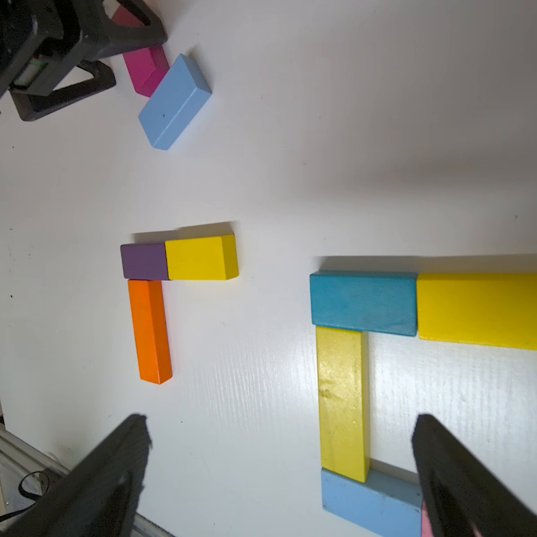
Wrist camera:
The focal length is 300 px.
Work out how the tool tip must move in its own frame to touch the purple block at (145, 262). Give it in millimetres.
111 mm left; 23 mm down; 164 mm forward
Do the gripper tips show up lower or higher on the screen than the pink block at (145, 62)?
lower
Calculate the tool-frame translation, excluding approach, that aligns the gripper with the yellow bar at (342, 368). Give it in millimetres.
39 mm right; 44 mm down
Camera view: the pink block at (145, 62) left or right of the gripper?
left
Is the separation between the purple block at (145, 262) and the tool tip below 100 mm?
no
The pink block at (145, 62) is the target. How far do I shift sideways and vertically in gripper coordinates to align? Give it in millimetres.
99 mm left; 114 mm up
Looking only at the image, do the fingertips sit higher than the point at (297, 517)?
yes
